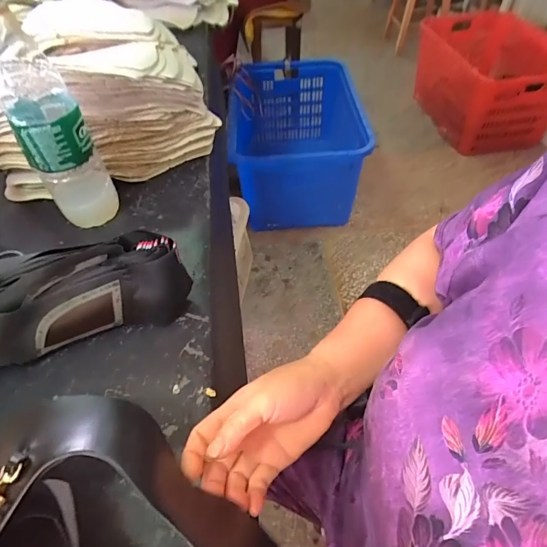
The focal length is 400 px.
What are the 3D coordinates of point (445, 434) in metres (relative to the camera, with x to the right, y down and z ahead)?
(0.090, 0.084, 0.210)

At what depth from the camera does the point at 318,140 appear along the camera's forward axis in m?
1.76

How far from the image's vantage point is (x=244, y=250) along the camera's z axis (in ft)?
3.49

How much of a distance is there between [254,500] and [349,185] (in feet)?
3.99

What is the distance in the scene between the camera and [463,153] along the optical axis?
1.69m

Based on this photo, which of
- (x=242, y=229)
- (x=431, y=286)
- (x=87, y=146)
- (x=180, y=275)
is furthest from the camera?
(x=242, y=229)

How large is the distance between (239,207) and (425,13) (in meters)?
2.08

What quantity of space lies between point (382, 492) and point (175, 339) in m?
0.22

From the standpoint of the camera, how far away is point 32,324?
1.130ft

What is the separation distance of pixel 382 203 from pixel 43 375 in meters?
1.33

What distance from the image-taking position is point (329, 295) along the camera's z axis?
1.27 metres

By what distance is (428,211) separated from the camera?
1.50m

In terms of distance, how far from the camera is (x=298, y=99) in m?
1.62

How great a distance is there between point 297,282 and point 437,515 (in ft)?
3.67

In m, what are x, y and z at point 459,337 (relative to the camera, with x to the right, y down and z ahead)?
(0.105, 0.036, 0.224)

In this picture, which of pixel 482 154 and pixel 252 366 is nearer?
pixel 252 366

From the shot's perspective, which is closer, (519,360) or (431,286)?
(519,360)

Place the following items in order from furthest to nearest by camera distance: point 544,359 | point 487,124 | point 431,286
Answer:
point 487,124
point 431,286
point 544,359

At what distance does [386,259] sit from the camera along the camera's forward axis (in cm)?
136.3

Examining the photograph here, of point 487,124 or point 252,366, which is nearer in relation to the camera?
point 252,366

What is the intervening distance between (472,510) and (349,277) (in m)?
1.15

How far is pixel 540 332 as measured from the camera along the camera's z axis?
0.613 feet

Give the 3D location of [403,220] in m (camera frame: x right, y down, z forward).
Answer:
(0.472, -0.192, 1.458)
